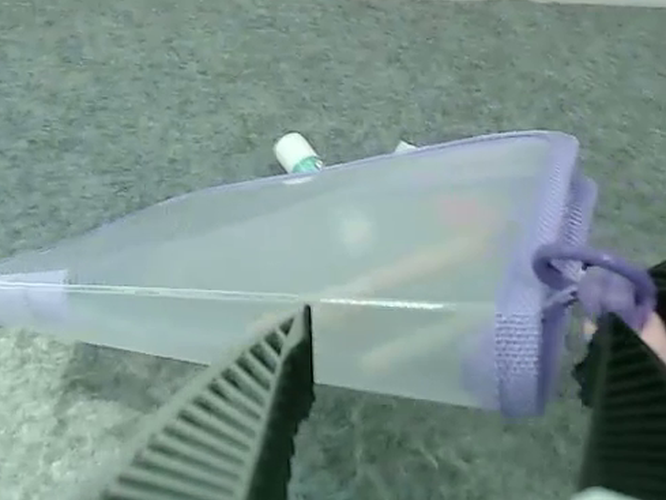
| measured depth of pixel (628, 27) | 53.4 centimetres |
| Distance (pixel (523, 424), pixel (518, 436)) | 0.7 centimetres |
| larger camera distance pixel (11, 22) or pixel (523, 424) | pixel (11, 22) |
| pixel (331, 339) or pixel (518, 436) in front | pixel (331, 339) |
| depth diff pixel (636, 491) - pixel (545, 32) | -42.5 centimetres |
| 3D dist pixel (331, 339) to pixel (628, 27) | 50.8 centimetres |
